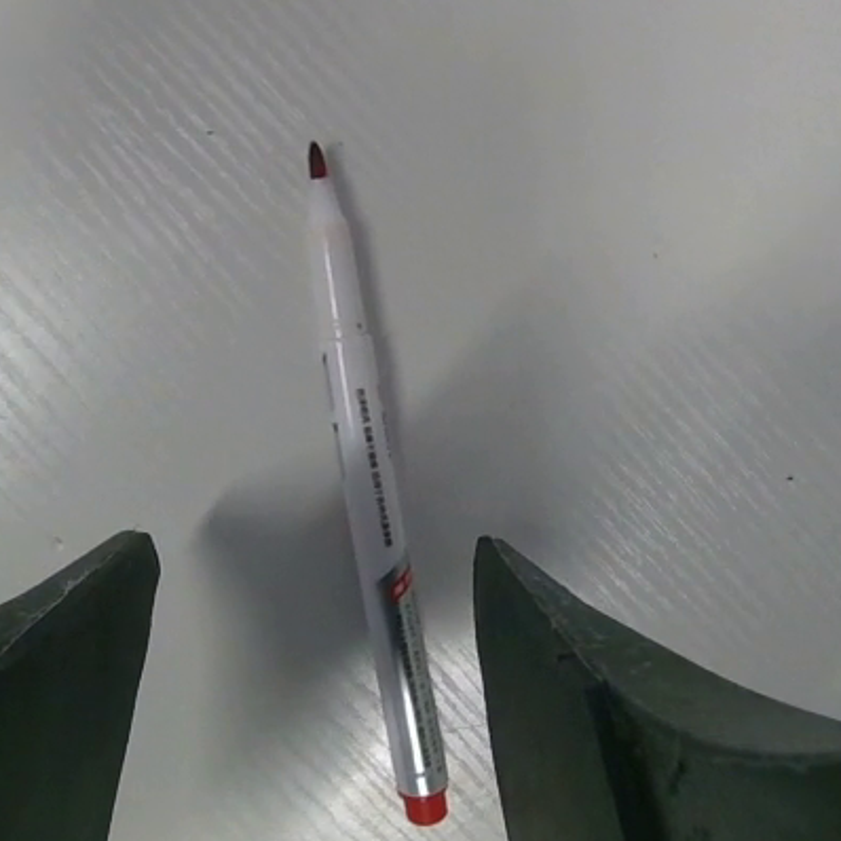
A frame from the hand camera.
how far is the hand from the red cap at the finger tips
In centimetres, please. A rough figure will do.
6 cm.

How far does the arm still need to advance before the fingertips are even with the white pen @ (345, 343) (centimetres)? A rough figure will do.
4 cm.

pointing line of jaws within 3 cm of the white pen
Yes.

